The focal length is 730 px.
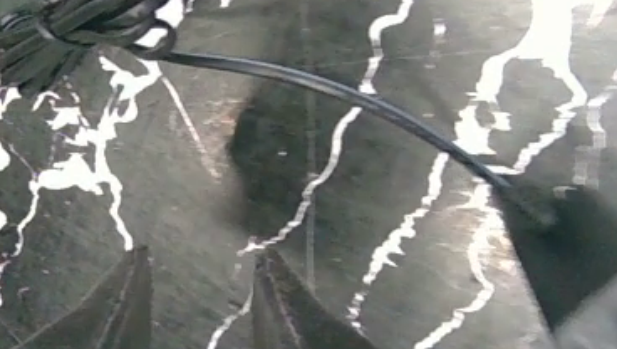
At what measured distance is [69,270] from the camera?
0.213 m

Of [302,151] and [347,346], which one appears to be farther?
[302,151]

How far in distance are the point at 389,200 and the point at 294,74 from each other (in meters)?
0.042

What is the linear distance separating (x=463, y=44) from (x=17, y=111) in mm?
122

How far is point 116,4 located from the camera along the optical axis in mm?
165

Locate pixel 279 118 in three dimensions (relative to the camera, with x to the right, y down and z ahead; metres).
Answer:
(-0.008, -0.015, 0.194)

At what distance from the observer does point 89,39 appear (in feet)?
0.581

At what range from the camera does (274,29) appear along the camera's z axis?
187mm

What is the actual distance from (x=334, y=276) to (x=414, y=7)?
7.5cm

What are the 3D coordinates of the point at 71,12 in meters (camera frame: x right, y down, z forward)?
(-0.058, -0.039, 0.170)

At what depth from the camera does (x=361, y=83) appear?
190 mm

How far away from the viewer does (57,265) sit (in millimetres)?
213

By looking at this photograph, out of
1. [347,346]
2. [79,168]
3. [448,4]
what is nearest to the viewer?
[347,346]

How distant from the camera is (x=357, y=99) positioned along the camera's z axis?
0.191 meters

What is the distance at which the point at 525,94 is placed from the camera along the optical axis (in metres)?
0.187

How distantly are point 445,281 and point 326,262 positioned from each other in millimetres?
32

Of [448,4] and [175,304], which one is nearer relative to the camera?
[448,4]

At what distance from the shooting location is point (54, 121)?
0.654ft

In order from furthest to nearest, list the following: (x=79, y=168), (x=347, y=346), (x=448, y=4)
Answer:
(x=79, y=168), (x=448, y=4), (x=347, y=346)

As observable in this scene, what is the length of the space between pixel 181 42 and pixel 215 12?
0.48 inches

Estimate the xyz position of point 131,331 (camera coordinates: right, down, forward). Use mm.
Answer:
(-26, 23, 102)

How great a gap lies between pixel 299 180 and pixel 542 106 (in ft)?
0.208
